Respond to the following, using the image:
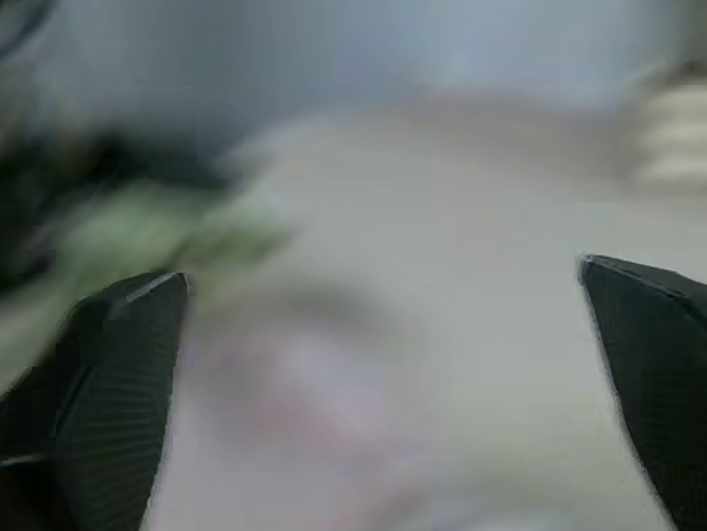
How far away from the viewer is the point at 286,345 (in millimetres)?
331

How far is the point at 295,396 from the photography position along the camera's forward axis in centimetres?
29.4

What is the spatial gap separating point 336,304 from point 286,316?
3.2cm

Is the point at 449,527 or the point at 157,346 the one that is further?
the point at 449,527

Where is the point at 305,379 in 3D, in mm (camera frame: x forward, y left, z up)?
(305, 25, -59)

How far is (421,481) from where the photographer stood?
23.7cm

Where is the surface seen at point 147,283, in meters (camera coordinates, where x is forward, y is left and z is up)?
(0.087, 0.031, -0.003)

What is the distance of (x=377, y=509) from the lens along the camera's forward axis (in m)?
0.228

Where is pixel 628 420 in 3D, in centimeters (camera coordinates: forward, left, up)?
(9.0, -4.2, -2.3)

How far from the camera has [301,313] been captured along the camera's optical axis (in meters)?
0.356

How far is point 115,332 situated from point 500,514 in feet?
0.618

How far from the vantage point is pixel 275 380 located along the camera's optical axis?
1.005ft

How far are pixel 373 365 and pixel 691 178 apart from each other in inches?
12.93

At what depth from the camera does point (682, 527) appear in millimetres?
76

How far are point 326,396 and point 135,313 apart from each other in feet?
0.725

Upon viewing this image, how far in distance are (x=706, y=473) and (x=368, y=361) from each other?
0.243m

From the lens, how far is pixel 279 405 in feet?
0.950

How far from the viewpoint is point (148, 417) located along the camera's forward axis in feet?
0.263

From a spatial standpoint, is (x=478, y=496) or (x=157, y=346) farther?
(x=478, y=496)

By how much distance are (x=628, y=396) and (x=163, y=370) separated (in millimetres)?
71
